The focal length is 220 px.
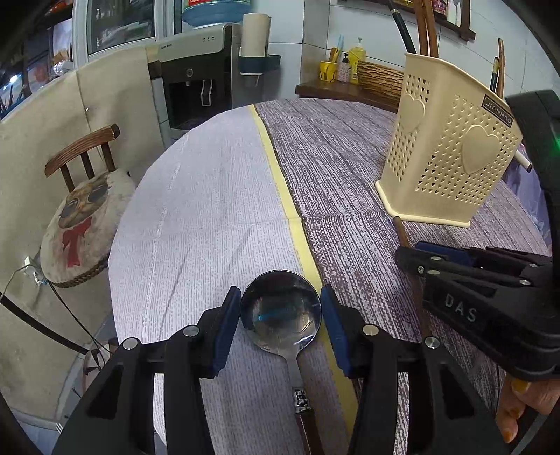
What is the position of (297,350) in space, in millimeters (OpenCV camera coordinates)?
(9, 65, 108)

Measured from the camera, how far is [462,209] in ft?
0.57

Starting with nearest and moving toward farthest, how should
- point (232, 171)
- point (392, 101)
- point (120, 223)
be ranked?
point (120, 223)
point (232, 171)
point (392, 101)

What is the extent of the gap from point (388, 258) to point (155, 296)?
18.0cm

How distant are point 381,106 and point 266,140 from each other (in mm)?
584

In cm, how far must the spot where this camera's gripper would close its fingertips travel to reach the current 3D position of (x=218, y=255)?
5.5

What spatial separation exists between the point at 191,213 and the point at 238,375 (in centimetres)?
13.9

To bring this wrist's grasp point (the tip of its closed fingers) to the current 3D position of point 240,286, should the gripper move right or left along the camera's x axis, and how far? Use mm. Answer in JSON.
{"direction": "left", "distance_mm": 26}

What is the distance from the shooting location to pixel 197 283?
13.8 centimetres

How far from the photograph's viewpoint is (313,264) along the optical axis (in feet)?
0.50

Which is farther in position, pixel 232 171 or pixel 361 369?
pixel 232 171

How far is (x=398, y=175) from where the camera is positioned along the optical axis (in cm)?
17.4

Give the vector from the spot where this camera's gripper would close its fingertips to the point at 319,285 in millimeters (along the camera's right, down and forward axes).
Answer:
(26, -1, 11)

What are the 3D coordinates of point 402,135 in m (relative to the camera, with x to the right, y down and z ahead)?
(0.111, -0.091, 0.158)

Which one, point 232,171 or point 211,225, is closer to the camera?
point 211,225

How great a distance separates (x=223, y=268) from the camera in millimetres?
147

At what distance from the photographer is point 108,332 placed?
62.8 centimetres

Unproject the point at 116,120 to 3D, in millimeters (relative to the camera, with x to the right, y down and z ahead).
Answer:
(-580, -403, 508)

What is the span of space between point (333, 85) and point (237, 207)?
84.4 centimetres

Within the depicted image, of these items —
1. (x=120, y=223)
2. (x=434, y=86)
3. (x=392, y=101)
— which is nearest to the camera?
(x=434, y=86)

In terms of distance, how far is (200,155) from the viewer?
0.25 m

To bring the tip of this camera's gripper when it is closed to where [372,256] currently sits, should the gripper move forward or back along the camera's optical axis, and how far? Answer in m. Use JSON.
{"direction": "forward", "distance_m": 0.029}

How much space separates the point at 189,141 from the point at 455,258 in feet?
1.14

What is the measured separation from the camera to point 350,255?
0.16m

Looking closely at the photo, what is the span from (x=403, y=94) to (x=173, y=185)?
9.83 inches

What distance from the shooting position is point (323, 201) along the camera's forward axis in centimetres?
19.9
